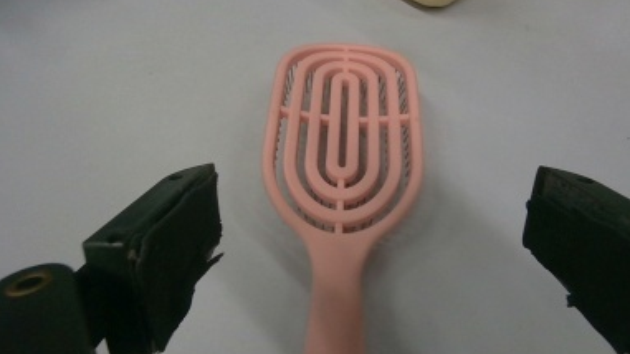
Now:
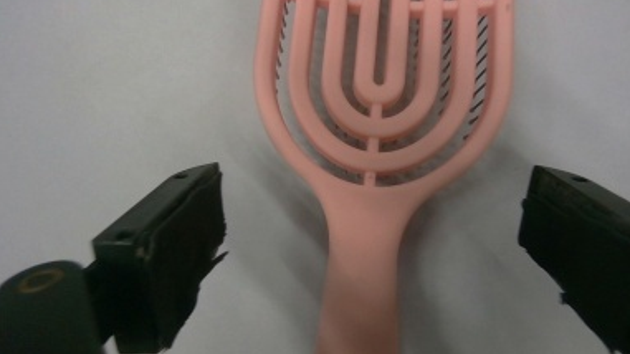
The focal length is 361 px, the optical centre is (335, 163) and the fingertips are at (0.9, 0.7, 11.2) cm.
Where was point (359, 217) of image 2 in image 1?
[332, 254]
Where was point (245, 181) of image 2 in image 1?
[249, 242]
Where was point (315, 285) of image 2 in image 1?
[302, 312]
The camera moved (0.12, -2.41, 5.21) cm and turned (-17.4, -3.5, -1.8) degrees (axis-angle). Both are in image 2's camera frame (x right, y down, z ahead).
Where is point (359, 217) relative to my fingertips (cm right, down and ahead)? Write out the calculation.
Match in image 1: (332, 254)
Lens distortion: small
With the camera's turn undone = (332, 254) rotated by (17.4, 3.5, 1.8) degrees = (353, 143)
Disparity in y = 143 - 217 = -74 px
Pixels from centre = 143 - 163 = -20 px
Depth = (focal length × move down - pixels from centre × move ahead) / disparity = (361 × (-2.41) - (-20) × 5.21) / (-74) = (-870.01 - (-104.2)) / (-74) = -765.81 / (-74) = 10.3 cm
Right of the camera = (x - centre x) × depth / focal length = (359 - 335) × 10.3 / 361 = 0.7 cm
Down from the camera = (y - centre y) × depth / focal length = (217 - 163) × 10.3 / 361 = 1.5 cm
Offset = (right, down, depth) - fingertips = (0.7, 1.5, 10.3) - (0.9, 0.7, 11.2) = (-0.2, 0.8, -0.9) cm
If I closed now, would that point be between the fingertips? yes
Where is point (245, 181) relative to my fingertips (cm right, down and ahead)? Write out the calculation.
Match in image 1: (249, 242)
Lens distortion: small
With the camera's turn undone = (249, 242) rotated by (17.4, 3.5, 1.8) degrees = (273, 128)
Disparity in y = 128 - 181 = -53 px
Pixels from centre = 128 - 163 = -35 px
Depth = (focal length × move down - pixels from centre × move ahead) / disparity = (361 × (-2.41) - (-35) × 5.21) / (-53) = (-870.01 - (-182.35)) / (-53) = -687.66 / (-53) = 13.0 cm
Right of the camera = (x - centre x) × depth / focal length = (245 - 335) × 13.0 / 361 = -3.2 cm
Down from the camera = (y - centre y) × depth / focal length = (181 - 163) × 13.0 / 361 = 0.6 cm
Offset = (right, down, depth) - fingertips = (-3.2, 0.6, 13.0) - (0.9, 0.7, 11.2) = (-4.1, -0.1, 1.8) cm
If I closed now, would that point be between the fingertips? no
